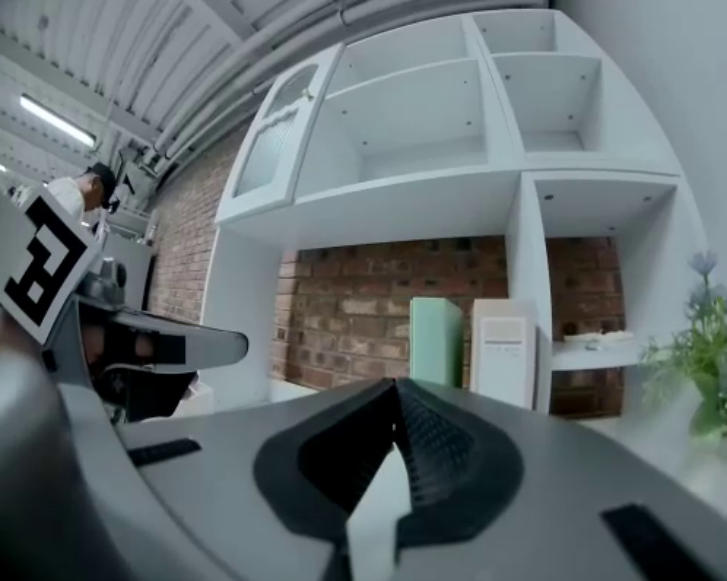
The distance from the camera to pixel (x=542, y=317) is 20.2 centimetres.
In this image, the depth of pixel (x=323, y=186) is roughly 49.5 centimetres.
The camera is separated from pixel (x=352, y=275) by 68.6 centimetres.
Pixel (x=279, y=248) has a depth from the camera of 72.9 centimetres.
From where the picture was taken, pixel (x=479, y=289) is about 50.4 centimetres away.
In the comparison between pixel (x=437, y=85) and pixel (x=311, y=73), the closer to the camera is pixel (x=437, y=85).
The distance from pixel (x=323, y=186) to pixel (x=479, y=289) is 46.2 centimetres.
